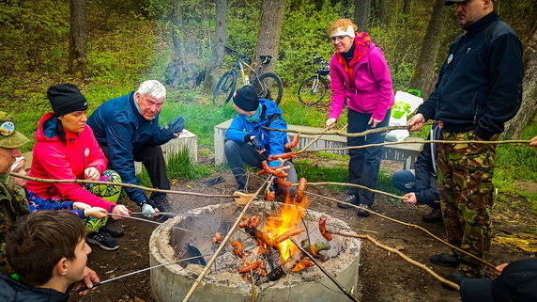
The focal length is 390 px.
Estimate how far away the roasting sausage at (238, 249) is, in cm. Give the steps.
Edge pixels: (236, 240), (240, 258)
Real size: about 13.3 cm
Apparent size = sqrt((240 - 236)^2 + (258 - 240)^2) = 18 px
Depth = focal length * real size / apparent size = 390 * 13.3 / 18 = 288.2 cm
